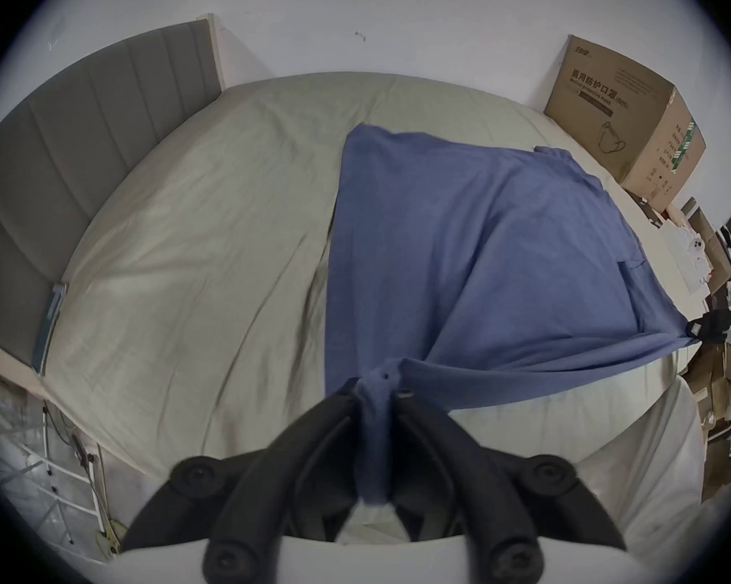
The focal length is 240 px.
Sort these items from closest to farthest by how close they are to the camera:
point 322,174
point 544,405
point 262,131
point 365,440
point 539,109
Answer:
point 365,440 < point 544,405 < point 322,174 < point 262,131 < point 539,109

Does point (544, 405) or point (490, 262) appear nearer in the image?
point (544, 405)

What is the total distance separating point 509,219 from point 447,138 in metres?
0.233

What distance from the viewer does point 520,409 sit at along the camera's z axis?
0.163 meters

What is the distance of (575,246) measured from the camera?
25.1cm

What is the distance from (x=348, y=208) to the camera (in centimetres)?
25.6

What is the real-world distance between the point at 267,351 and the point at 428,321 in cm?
13.2

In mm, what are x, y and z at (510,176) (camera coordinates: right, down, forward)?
(242, -192, 323)

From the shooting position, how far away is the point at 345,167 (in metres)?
0.296

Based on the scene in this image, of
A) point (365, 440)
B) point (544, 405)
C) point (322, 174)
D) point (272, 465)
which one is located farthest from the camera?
point (322, 174)

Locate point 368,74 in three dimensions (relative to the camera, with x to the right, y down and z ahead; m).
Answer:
(0.005, -0.808, 0.650)

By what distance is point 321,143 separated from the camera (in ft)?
1.091

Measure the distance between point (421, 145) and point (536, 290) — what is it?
11.42 inches

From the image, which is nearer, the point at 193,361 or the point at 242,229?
the point at 193,361

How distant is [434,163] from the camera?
12.48 inches

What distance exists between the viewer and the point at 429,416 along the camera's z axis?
0.071 m

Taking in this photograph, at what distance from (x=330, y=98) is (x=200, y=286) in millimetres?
554

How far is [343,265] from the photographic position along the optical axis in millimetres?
217

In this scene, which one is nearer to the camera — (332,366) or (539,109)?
(332,366)

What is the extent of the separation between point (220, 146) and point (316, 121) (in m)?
0.191

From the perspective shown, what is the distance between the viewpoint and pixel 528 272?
0.222 meters

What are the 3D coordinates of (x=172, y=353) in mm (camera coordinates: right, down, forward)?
(-172, 58, 166)

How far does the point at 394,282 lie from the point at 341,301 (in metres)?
0.049
